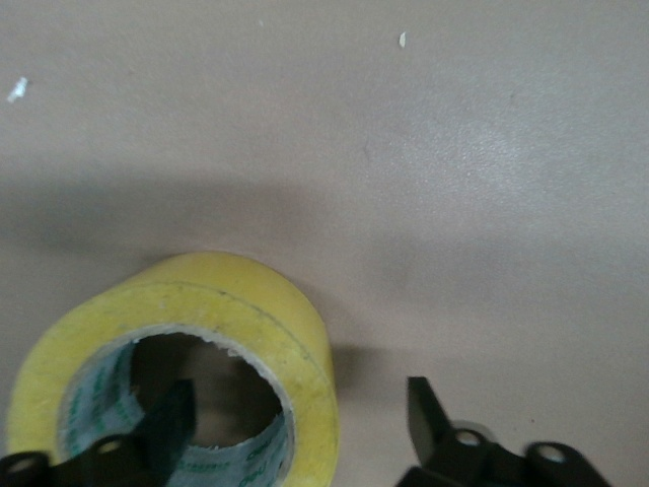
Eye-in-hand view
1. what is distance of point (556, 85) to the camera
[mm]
It's about 157 millimetres away.
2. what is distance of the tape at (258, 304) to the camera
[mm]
It's about 122 millimetres away.
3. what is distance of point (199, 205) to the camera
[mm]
It's about 158 millimetres away.
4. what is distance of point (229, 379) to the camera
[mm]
It's about 169 millimetres away.
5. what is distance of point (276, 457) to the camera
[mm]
It's about 147 millimetres away.
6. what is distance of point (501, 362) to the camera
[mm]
It's about 175 millimetres away.
